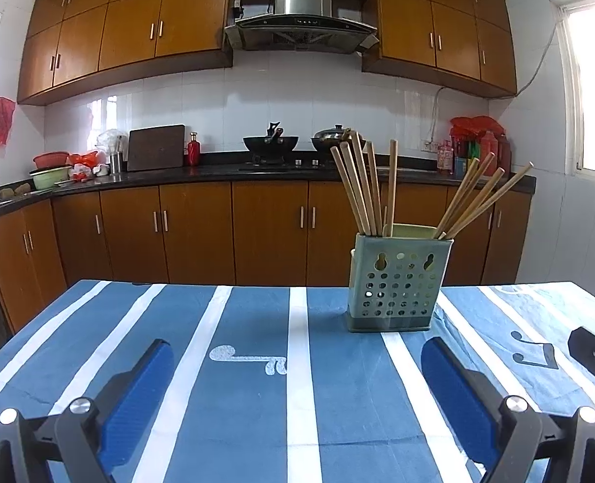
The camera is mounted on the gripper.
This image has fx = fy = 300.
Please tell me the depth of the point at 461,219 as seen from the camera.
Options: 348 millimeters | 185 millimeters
348 millimeters
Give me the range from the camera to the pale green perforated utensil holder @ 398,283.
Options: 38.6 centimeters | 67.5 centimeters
38.6 centimeters
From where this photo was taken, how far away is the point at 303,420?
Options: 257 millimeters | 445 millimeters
257 millimeters
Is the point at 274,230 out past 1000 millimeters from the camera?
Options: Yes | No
Yes
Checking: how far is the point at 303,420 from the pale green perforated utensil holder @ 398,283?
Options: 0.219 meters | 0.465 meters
0.219 meters
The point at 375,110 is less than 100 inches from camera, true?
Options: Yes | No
Yes
